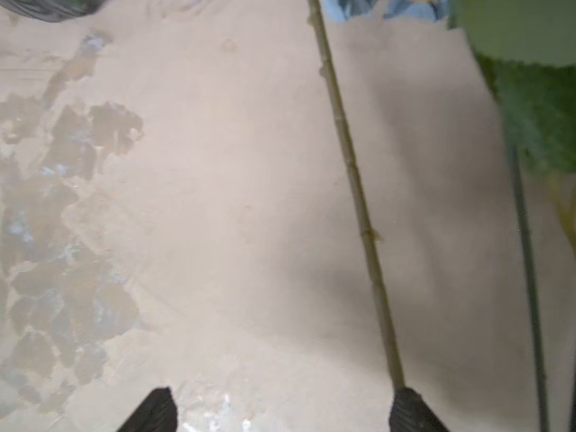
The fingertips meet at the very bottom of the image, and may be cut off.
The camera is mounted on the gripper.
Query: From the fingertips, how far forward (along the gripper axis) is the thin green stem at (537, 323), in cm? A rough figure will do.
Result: 3 cm
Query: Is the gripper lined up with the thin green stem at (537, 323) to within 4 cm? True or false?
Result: False
